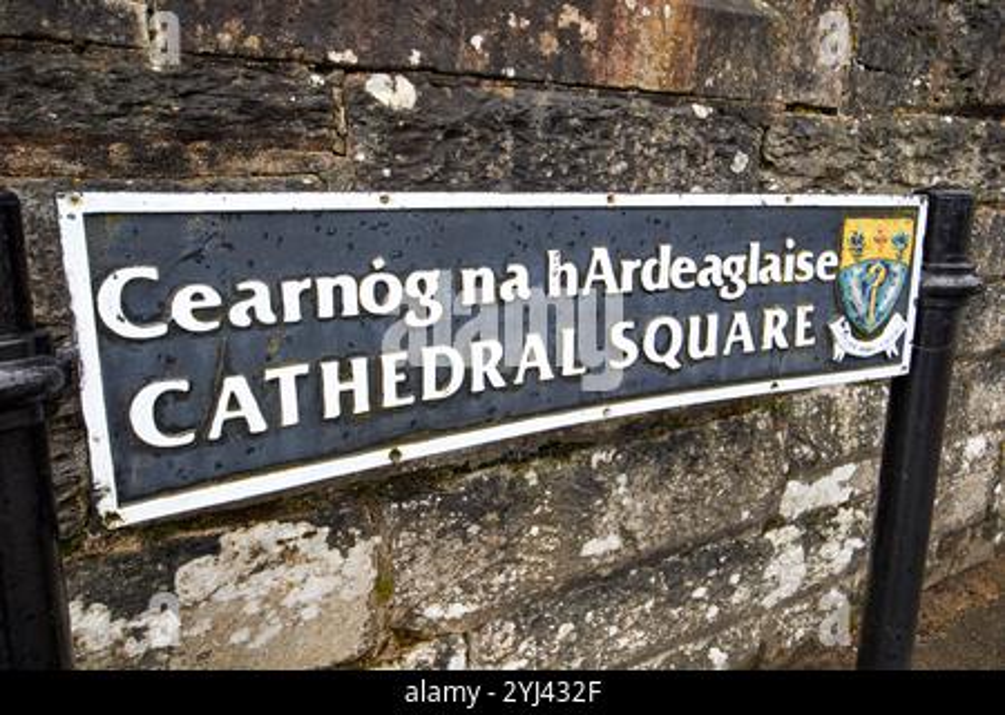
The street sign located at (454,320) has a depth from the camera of 1.00 meters.
